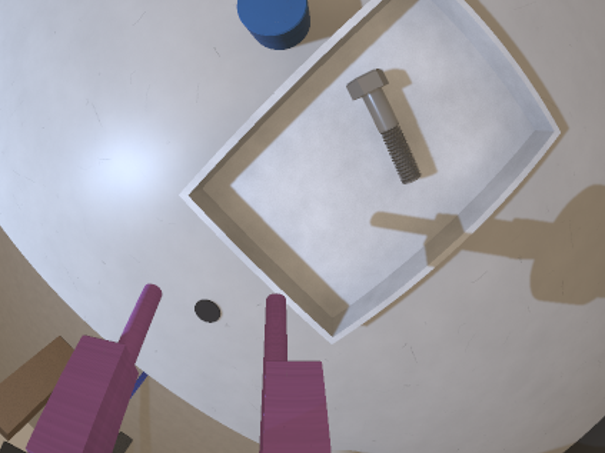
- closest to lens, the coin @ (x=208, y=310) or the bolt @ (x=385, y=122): the bolt
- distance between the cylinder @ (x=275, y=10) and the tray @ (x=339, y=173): 12.2 cm
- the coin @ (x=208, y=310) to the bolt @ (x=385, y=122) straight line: 21.8 cm
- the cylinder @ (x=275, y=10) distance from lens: 16.0 cm
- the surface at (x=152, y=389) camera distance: 154.2 cm
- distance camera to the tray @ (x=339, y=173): 22.6 cm
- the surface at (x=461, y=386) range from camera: 28.8 cm
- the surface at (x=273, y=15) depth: 16.1 cm
